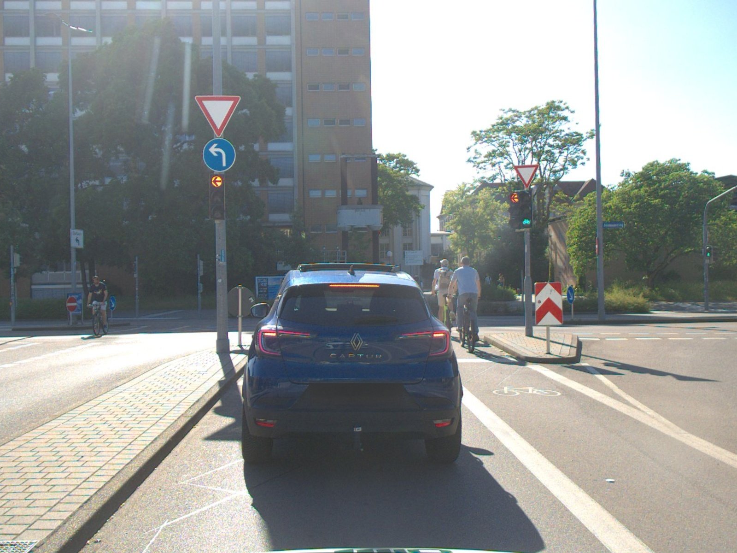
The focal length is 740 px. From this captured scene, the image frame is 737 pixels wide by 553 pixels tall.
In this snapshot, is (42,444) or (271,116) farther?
(271,116)

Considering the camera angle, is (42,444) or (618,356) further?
(618,356)

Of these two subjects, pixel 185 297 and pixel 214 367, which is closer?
pixel 214 367

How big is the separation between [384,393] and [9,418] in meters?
4.75

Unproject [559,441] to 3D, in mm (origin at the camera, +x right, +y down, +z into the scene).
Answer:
(1812, 1487, 7098)

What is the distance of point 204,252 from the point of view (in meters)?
52.8

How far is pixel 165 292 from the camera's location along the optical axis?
56311 millimetres

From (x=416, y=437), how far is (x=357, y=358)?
71 centimetres

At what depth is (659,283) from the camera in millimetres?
47897

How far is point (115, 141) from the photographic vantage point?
4880cm

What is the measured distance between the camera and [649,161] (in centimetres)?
4679

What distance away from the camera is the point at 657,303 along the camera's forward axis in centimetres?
4193

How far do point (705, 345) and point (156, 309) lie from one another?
40.5 meters

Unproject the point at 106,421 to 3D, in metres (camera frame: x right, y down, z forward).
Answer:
(-2.52, 1.33, 7.12)

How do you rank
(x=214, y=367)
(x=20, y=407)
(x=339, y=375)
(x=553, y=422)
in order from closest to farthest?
1. (x=339, y=375)
2. (x=553, y=422)
3. (x=20, y=407)
4. (x=214, y=367)

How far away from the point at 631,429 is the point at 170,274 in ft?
170

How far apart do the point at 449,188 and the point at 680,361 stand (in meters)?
66.1

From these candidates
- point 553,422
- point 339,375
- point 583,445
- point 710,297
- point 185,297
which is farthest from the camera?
point 185,297

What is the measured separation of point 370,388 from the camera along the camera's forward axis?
18.4ft

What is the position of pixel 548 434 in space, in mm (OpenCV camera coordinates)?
(1786, 1497, 7420)

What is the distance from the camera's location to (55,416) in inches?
314

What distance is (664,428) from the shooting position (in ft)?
25.2

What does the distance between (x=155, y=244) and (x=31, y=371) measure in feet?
127
